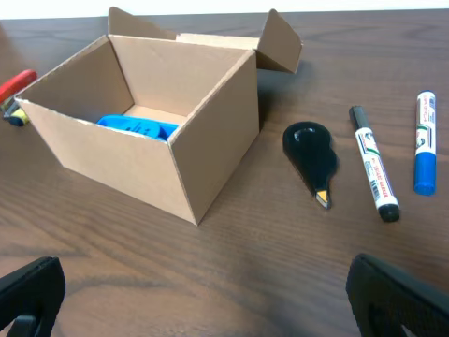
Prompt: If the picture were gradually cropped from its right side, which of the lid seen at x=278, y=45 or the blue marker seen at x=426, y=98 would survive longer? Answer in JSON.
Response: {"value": "the lid"}

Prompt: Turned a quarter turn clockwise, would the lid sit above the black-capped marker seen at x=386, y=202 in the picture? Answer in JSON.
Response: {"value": "yes"}

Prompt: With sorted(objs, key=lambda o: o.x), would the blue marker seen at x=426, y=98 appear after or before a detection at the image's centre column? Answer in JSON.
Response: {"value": "after"}

